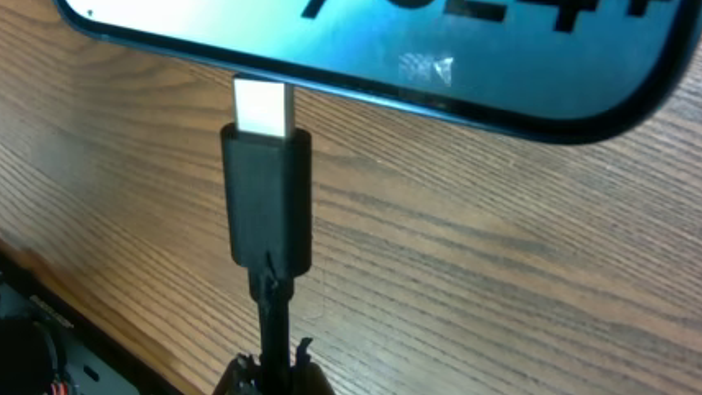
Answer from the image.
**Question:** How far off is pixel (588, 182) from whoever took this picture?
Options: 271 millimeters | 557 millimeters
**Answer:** 271 millimeters

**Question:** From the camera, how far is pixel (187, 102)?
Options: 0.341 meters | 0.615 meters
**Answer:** 0.341 meters

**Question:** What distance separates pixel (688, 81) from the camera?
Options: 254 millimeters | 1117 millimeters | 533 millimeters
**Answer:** 254 millimeters

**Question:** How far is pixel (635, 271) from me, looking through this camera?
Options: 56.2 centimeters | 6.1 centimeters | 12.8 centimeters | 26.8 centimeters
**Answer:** 26.8 centimeters

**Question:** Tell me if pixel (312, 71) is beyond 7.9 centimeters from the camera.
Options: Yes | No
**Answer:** No

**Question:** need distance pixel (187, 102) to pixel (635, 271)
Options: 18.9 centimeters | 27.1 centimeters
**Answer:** 27.1 centimeters

